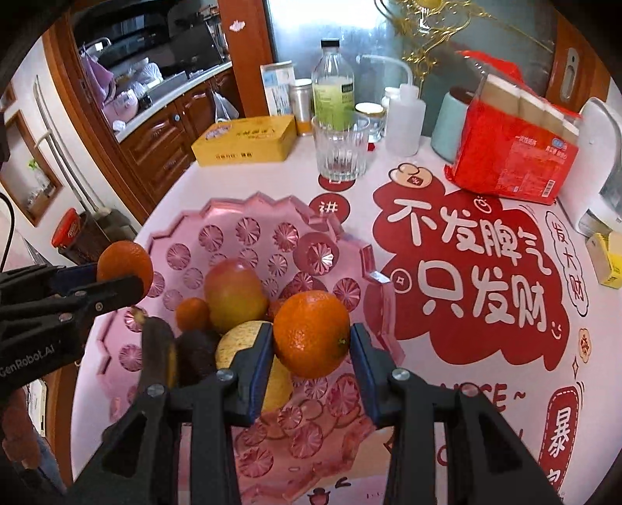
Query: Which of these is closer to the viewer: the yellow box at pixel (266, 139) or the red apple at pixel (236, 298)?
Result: red apple
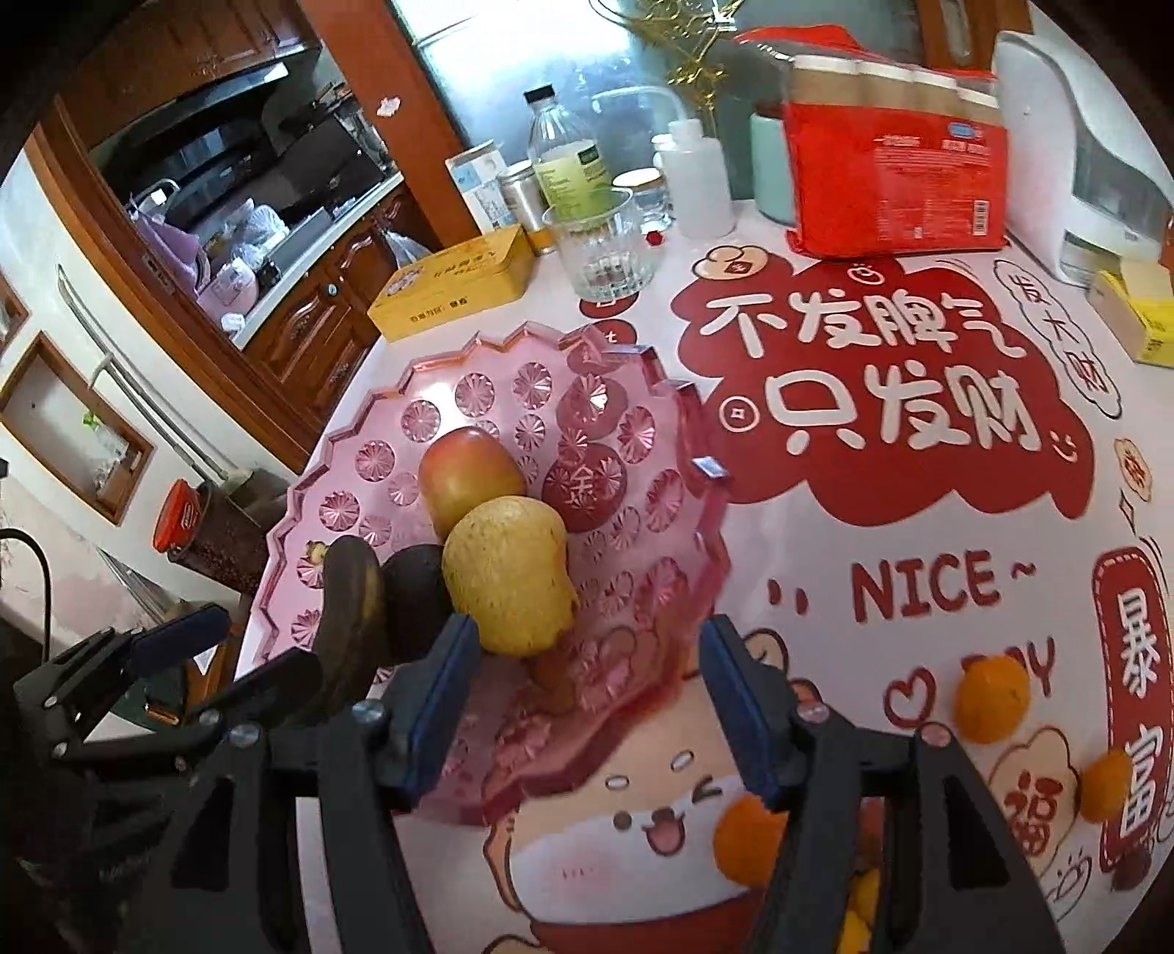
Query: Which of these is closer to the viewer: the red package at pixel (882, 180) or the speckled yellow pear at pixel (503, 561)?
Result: speckled yellow pear
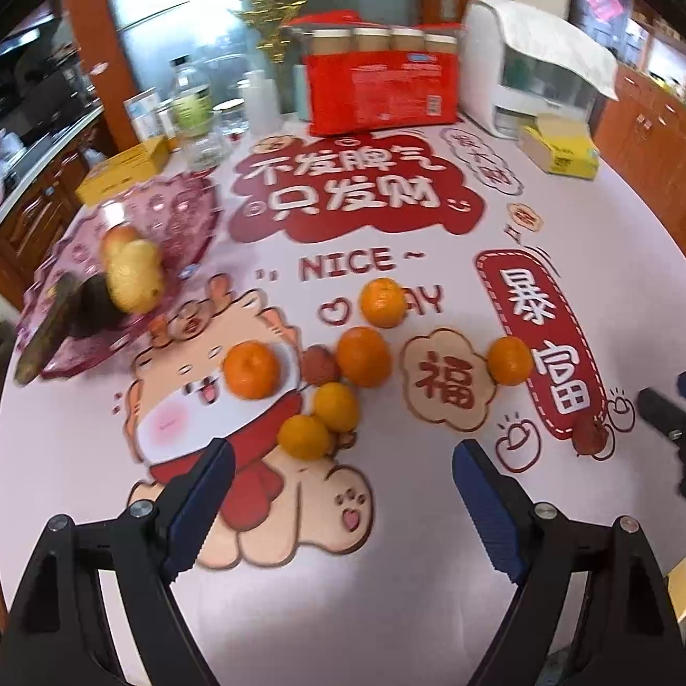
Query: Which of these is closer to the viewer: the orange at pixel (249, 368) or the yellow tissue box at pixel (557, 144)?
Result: orange
